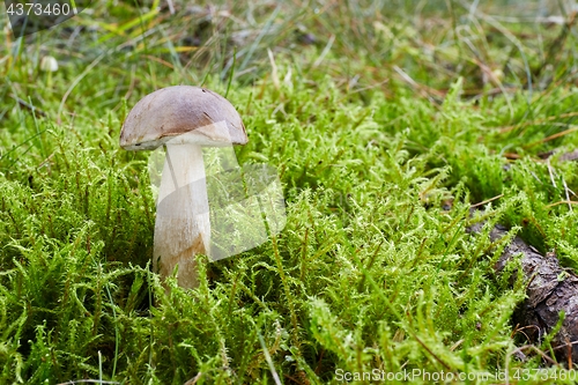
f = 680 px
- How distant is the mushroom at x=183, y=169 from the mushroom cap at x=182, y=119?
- 0.044 metres.
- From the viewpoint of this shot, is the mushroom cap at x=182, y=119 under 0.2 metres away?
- No.
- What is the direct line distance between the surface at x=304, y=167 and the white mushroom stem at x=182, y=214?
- 0.095 metres.
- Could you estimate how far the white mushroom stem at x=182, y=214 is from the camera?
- 0.348 metres.
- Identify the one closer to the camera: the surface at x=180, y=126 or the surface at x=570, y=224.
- The surface at x=180, y=126.
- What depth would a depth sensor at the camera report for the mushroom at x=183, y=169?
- 0.349 metres.
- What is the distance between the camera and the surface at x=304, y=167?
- 0.413 metres.
